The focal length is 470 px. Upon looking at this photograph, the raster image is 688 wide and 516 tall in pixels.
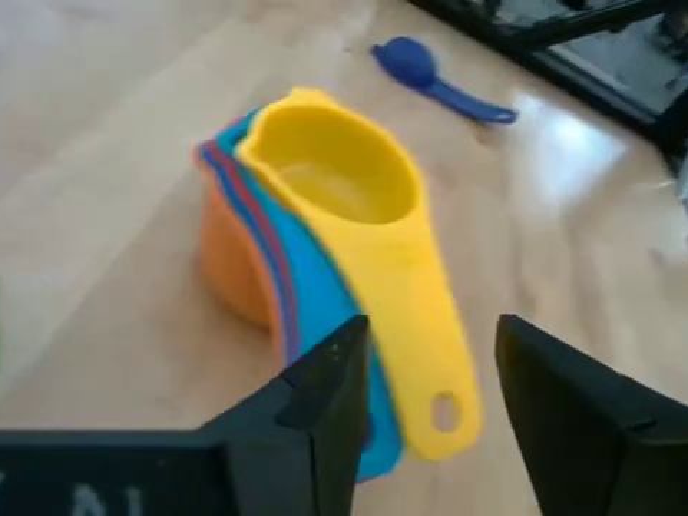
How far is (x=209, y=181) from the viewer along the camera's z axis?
15.7 centimetres

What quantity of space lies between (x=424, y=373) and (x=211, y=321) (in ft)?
0.297

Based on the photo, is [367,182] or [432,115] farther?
[432,115]

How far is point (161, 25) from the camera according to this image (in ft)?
0.974

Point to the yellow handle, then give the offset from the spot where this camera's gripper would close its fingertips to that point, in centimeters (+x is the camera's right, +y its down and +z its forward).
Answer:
[426, 357], offset (0.3, 0.9, 2.4)

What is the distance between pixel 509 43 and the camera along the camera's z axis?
1.693ft

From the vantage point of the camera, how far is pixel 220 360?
0.569 feet

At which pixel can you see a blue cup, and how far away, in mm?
(419, 70), 372 mm

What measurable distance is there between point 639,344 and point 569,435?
25.9 cm

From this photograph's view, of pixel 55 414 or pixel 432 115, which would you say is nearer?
pixel 55 414

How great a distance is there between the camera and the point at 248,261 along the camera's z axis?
0.160 m

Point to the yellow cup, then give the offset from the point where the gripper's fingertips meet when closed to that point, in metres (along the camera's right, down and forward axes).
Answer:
[341,171], offset (-0.021, -0.056, 0.087)

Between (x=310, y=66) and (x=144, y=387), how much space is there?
0.256 metres

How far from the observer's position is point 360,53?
15.01 inches

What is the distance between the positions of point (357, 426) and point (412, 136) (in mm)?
270

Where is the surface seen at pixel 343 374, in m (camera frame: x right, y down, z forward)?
(0.000, 0.019, 0.077)

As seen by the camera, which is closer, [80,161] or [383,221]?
[383,221]

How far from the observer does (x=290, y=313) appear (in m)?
0.129

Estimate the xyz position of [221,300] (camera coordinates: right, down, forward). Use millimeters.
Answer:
(-48, 17, 189)

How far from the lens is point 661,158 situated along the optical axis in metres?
0.528
